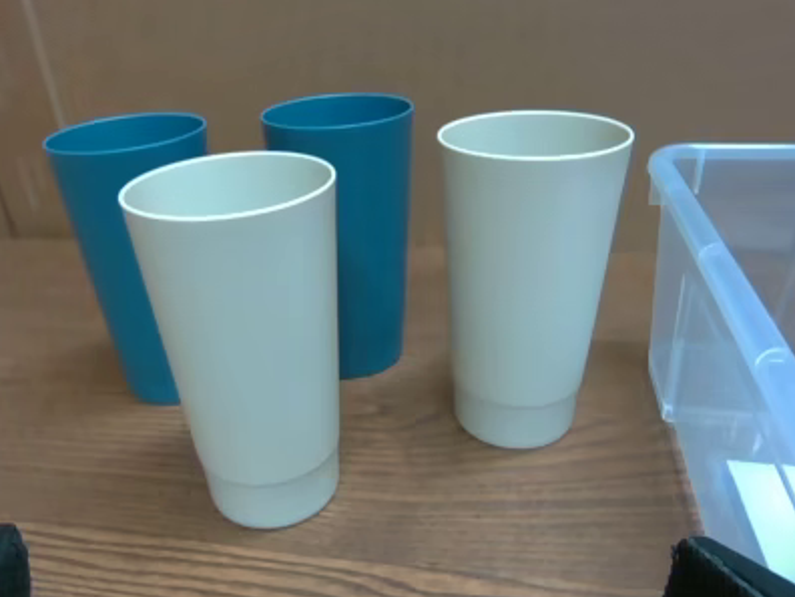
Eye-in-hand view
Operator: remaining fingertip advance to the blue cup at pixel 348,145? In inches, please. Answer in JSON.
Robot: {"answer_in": 11.3}
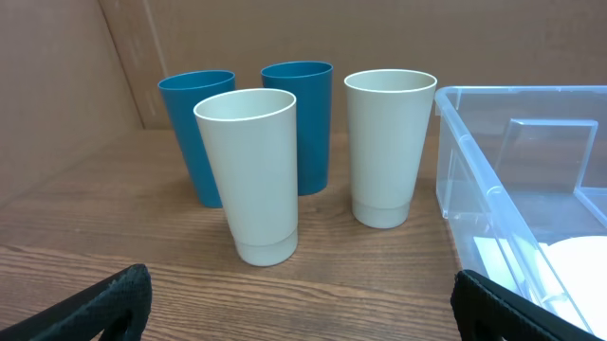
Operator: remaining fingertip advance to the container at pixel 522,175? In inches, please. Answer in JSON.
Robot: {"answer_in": 11.5}
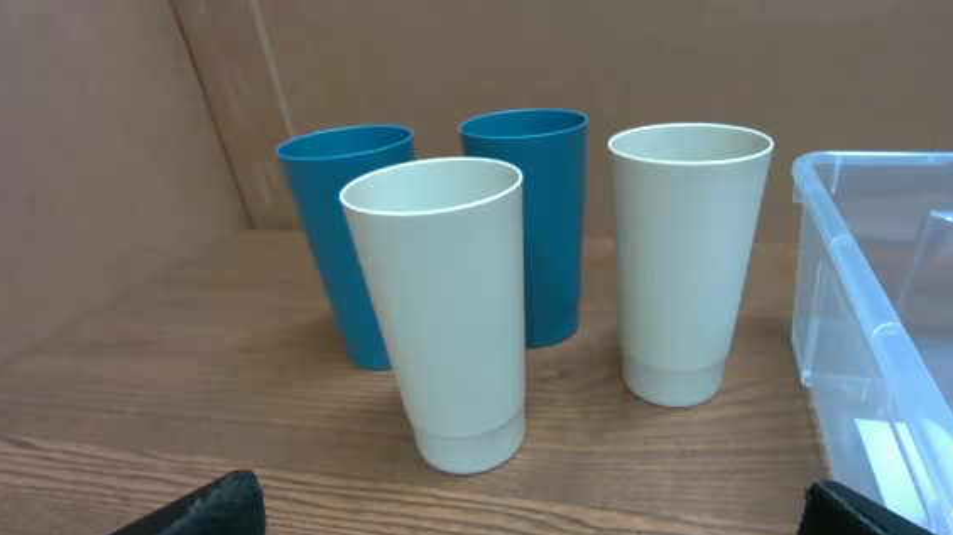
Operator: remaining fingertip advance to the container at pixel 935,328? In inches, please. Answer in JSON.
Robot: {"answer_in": 11.3}
